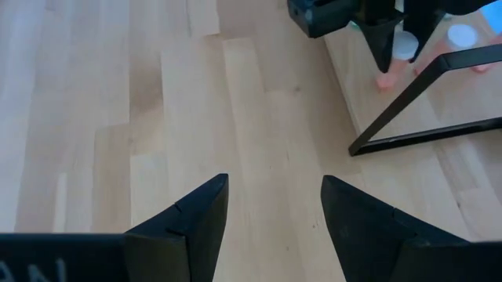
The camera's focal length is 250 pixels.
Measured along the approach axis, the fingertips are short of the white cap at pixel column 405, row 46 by 14.7 centimeters.
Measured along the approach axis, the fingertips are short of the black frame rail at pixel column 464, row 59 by 5.6 centimeters.
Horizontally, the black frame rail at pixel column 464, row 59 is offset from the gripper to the right.
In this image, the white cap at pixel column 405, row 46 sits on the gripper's right.
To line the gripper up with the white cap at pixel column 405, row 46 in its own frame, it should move 12.6 centimeters right and 6.0 centimeters up.
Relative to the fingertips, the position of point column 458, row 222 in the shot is lower.
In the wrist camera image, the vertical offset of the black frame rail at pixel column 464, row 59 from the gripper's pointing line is 5.2 centimeters up.
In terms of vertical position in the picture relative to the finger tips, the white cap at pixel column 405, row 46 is further up.
